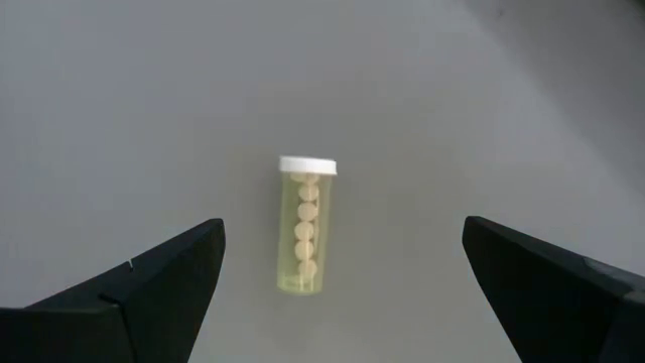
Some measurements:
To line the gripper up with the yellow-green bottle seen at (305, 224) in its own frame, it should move 18 mm left and 21 mm down.
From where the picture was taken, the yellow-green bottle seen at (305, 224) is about 162 mm away.
